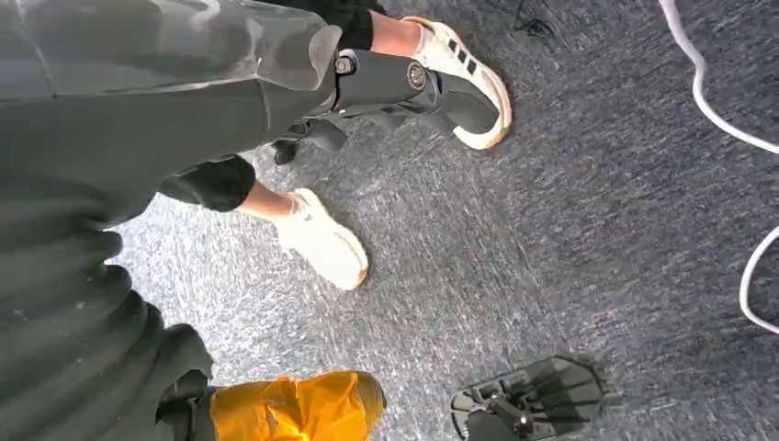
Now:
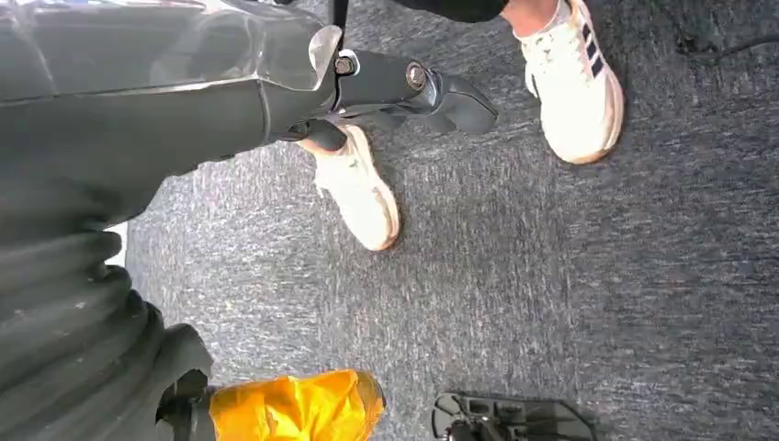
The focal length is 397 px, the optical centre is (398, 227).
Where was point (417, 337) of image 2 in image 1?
[416, 352]
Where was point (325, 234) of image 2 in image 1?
[307, 293]
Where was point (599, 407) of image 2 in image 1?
[589, 347]
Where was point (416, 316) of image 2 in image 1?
[409, 333]
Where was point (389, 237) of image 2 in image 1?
[361, 271]
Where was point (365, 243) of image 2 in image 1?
[342, 286]
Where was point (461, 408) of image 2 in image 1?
[474, 399]
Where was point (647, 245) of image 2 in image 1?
[569, 191]
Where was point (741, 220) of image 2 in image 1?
[629, 143]
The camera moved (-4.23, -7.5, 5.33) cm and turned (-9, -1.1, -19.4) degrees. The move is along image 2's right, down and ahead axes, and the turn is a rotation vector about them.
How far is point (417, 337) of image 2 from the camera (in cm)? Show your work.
In image 1: (416, 352)
Lens distortion: small
Without the rotation = (416, 352) rotated by (9, 1.1, 19.4) degrees = (392, 287)
Disparity in y = 287 − 337 = -50 px
Pixels from centre = 287 − 227 = 60 px
Depth = (focal length × move down − pixels from centre × move ahead) ÷ disparity = (397 × (-7.5) − 60 × 5.33) ÷ (-50) = (-2977.5 − 319.8) ÷ (-50) = -3297.3 ÷ (-50) = 65.9 cm
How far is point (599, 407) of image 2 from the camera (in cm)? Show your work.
In image 1: (589, 347)
Lens distortion: small
Without the rotation = (589, 347) rotated by (9, 1.1, 19.4) degrees = (551, 338)
Disparity in y = 338 − 407 = -69 px
Pixels from centre = 338 − 227 = 111 px
Depth = (focal length × move down − pixels from centre × move ahead) ÷ disparity = (397 × (-7.5) − 111 × 5.33) ÷ (-69) = (-2977.5 − 591.63) ÷ (-69) = -3569.13 ÷ (-69) = 51.7 cm
